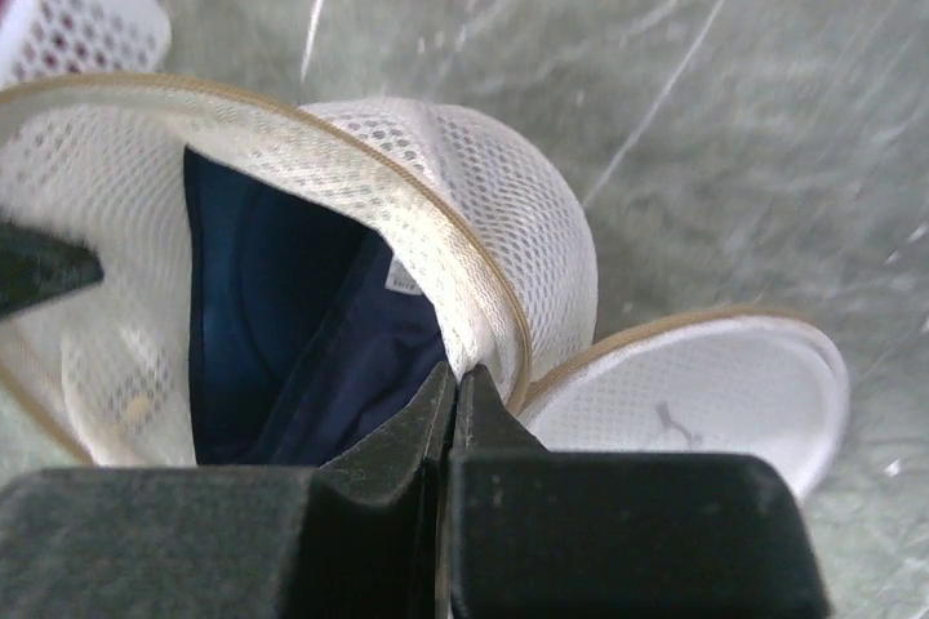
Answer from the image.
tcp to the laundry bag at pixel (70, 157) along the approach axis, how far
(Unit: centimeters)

5.2 centimeters.

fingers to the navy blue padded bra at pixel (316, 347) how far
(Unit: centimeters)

13.0 centimeters.

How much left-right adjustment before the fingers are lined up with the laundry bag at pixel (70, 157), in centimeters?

Left 11.3 centimeters.

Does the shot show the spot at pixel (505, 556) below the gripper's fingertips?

Yes.

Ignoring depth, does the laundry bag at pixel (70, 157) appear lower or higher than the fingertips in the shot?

Higher.

